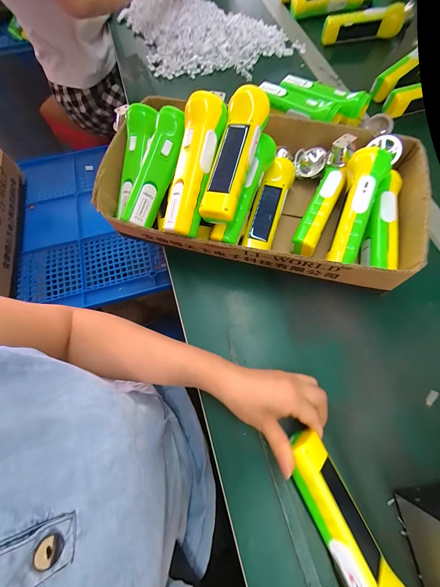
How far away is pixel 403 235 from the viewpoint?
1.030ft

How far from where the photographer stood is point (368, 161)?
0.316 meters

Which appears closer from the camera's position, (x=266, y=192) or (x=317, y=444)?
(x=317, y=444)

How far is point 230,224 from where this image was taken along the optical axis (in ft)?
1.002

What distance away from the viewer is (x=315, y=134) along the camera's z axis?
1.223ft

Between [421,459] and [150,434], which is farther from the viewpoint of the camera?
[421,459]

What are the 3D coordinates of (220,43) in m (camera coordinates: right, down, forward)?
(0.001, -0.550, 0.542)

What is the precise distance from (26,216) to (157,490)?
746mm

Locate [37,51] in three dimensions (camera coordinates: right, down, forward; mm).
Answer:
(-477, -632, 643)

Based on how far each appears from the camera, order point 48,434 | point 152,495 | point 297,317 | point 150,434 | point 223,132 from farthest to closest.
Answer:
point 297,317 → point 223,132 → point 150,434 → point 152,495 → point 48,434

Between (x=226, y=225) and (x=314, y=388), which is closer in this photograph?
(x=314, y=388)

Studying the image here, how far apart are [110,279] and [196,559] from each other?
52.3 cm

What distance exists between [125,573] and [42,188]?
838 mm

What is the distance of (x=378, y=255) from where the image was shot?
0.317 meters

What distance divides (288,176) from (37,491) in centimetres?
43.0

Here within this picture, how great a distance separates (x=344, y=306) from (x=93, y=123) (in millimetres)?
885

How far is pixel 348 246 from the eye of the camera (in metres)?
0.312

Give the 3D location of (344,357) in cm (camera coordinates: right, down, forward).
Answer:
(17.1, 8.8, 34.0)

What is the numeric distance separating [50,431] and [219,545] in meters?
0.406

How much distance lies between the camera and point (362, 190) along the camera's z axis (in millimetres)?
312

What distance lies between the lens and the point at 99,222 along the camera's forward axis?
2.133ft

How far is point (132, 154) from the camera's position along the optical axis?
13.91 inches

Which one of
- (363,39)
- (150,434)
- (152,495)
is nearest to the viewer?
(152,495)
